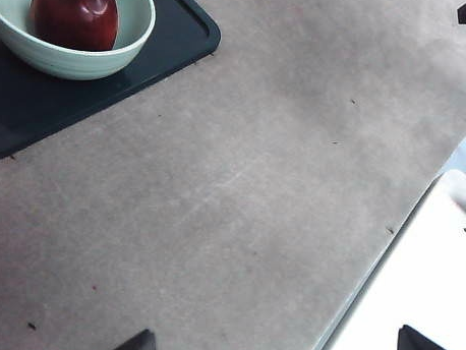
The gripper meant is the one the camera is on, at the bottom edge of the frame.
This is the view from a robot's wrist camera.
1. What three-part shift, in the hand's frame, reaches the bowl near x=7, y=2?
left by 0.207 meters, up by 0.110 meters, forward by 0.284 meters
